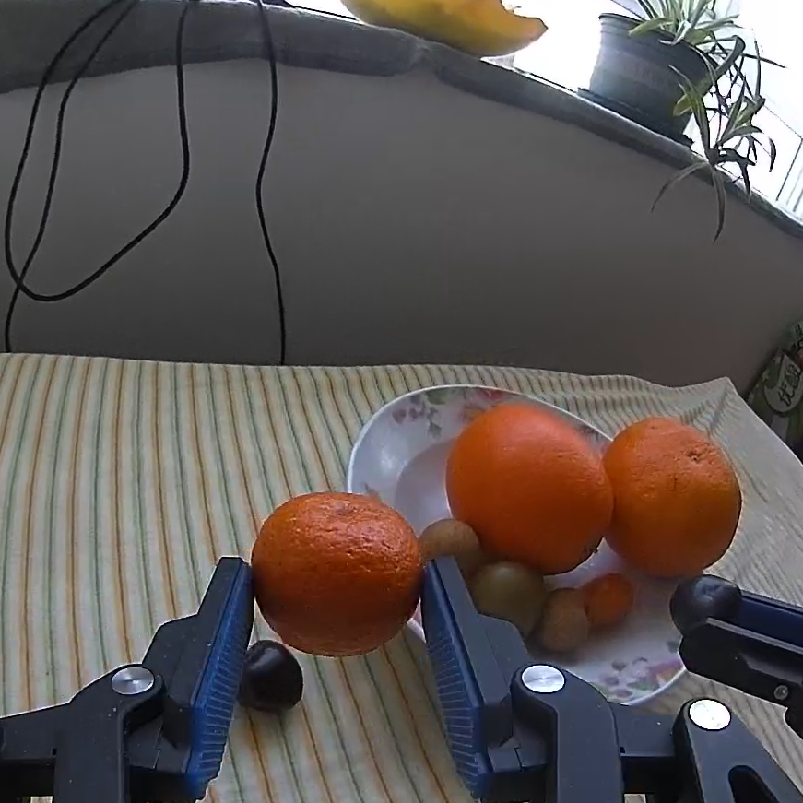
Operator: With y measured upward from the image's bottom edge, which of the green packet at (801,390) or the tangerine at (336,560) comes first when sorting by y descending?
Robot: the green packet
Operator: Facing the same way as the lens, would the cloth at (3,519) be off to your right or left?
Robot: left
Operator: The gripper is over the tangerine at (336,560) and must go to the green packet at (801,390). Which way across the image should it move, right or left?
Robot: right
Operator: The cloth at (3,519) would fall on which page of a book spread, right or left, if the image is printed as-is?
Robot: left
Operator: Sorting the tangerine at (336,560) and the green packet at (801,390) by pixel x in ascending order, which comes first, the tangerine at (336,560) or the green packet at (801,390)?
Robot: the tangerine
